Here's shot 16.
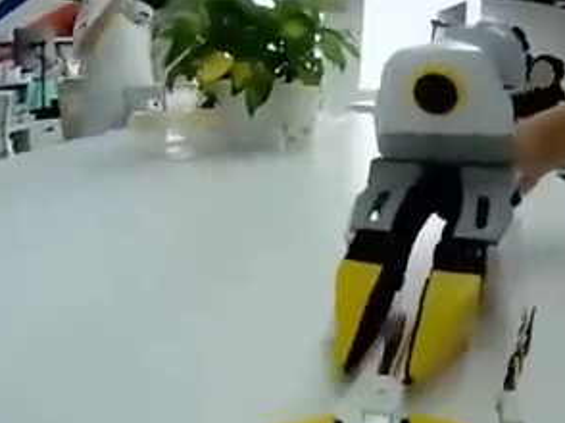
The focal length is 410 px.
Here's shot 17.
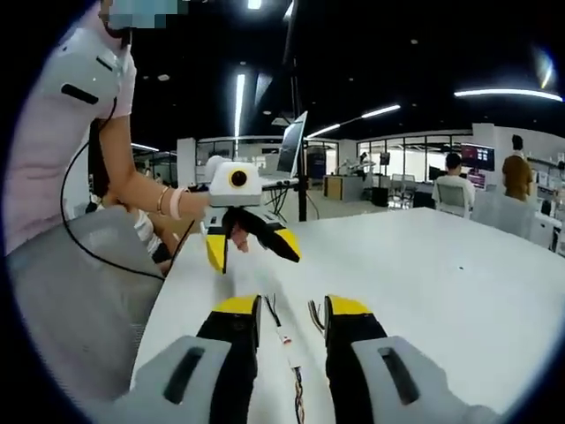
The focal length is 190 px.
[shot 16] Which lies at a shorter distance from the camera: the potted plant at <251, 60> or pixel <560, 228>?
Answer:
Pixel <560, 228>, I think.
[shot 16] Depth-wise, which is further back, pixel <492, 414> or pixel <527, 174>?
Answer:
Pixel <527, 174>, I'd say.
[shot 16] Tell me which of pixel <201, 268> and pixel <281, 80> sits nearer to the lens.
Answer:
Pixel <201, 268>.
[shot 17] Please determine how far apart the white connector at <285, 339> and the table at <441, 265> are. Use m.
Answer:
I get 0.373 m.
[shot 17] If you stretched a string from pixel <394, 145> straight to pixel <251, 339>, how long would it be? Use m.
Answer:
Looks like 6.460 m.
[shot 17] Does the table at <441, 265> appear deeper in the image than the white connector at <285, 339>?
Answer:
Yes
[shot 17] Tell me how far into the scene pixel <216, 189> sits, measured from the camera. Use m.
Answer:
It's roughly 0.244 m from the lens.
